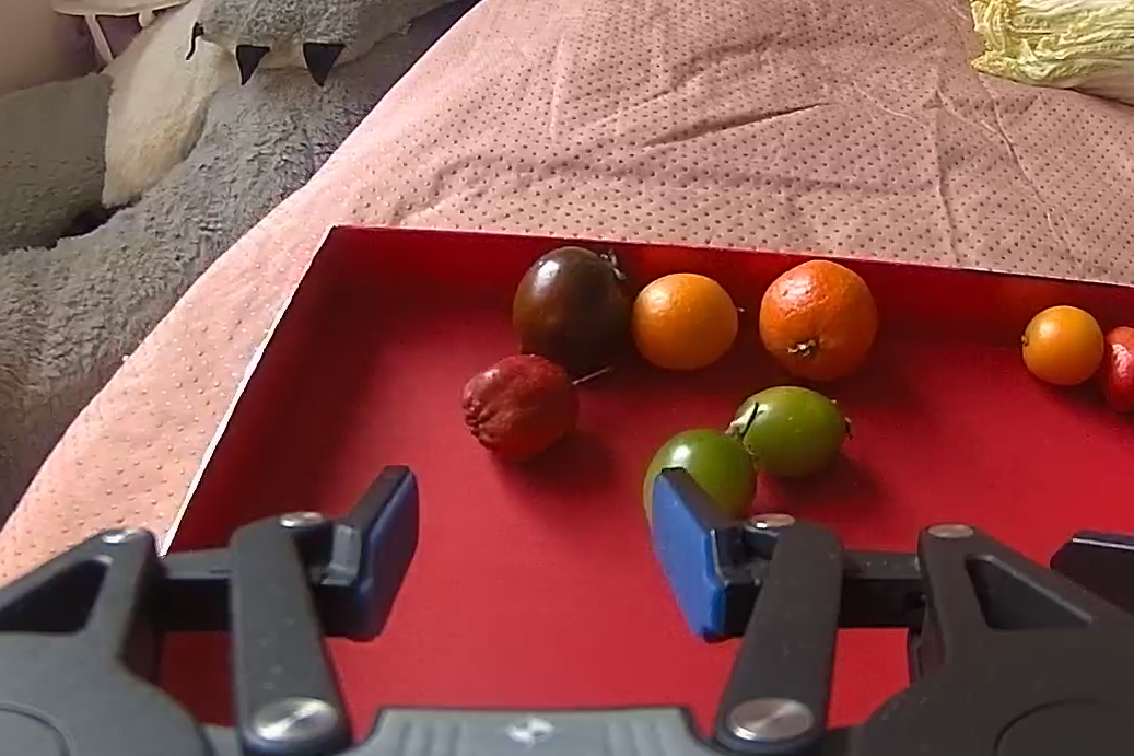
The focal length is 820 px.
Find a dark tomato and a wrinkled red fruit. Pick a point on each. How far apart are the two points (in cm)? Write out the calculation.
Dark tomato: pixel (569, 307), depth ~ 26.0 cm
Wrinkled red fruit: pixel (519, 406), depth ~ 23.4 cm
Difference across the image ~ 3.2 cm
Depth difference = 26.0 - 23.4 = 2.6 cm
Straight-line distance = sqrt(difference across the image**2 + depth difference**2) = sqrt(3.2**2 + 2.6**2) = 4.1 cm
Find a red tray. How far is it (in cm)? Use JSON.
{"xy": [501, 601], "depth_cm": 21.3}
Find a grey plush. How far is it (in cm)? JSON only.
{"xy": [194, 195], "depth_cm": 72.8}
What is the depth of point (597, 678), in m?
0.196
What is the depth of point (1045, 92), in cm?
41.3
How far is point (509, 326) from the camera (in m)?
0.292
